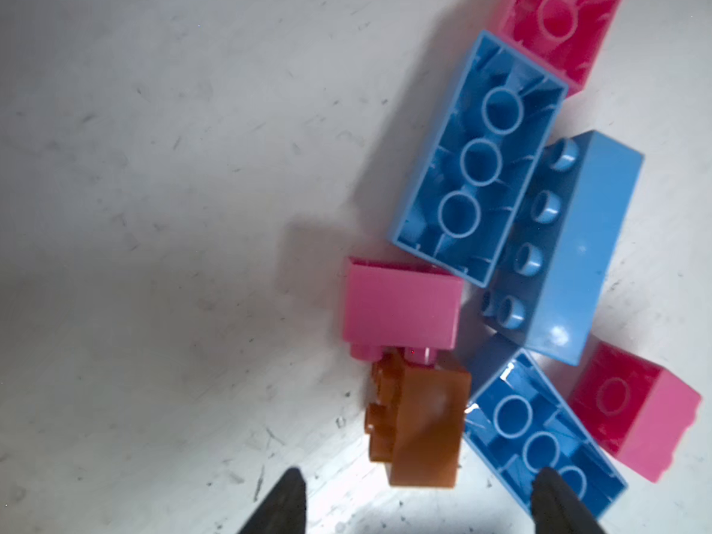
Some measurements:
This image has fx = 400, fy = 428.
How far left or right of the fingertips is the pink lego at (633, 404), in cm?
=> 7.1cm right
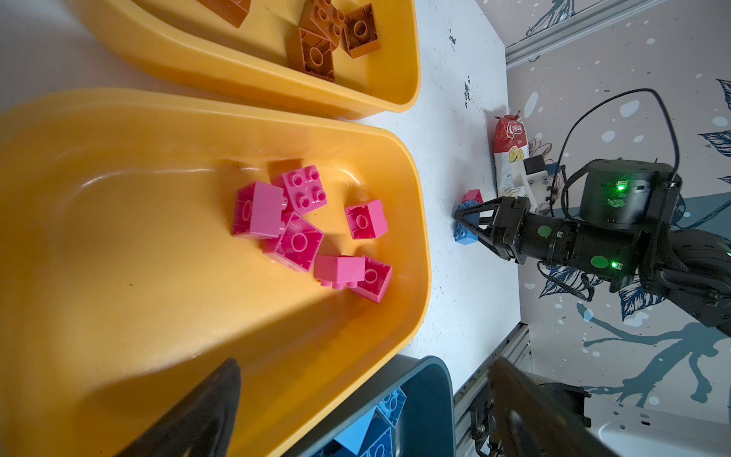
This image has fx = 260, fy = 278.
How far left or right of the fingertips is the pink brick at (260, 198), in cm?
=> 6.5cm left
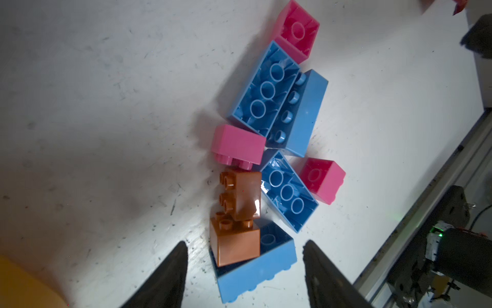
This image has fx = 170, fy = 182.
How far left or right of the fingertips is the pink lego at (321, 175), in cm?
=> 6.7cm right
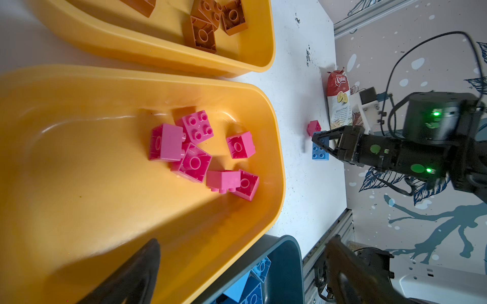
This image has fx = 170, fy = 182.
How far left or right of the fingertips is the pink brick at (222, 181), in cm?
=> 2.3cm left
